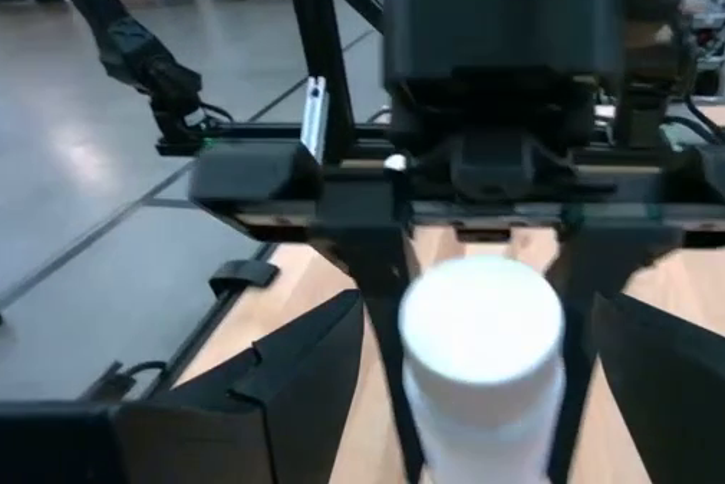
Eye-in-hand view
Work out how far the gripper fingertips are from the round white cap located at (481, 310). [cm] 0.5cm
